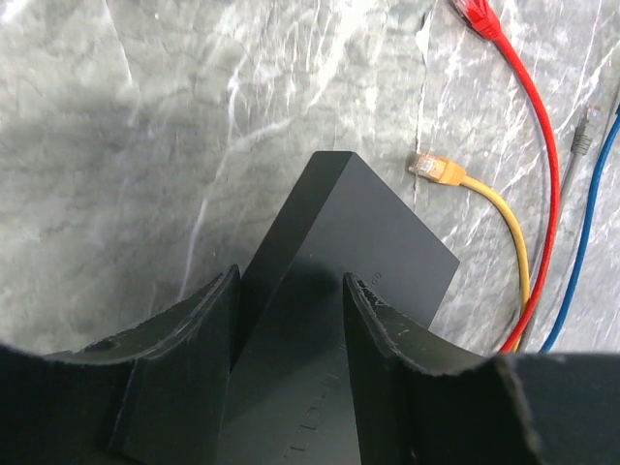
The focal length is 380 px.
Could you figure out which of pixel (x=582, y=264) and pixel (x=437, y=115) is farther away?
pixel (x=582, y=264)
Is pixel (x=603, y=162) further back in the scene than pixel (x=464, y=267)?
Yes
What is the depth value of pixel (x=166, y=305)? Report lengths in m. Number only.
0.139
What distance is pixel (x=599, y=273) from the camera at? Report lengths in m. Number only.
0.424
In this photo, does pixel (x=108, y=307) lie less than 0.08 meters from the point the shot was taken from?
No
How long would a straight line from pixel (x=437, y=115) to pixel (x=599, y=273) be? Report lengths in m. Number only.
0.352
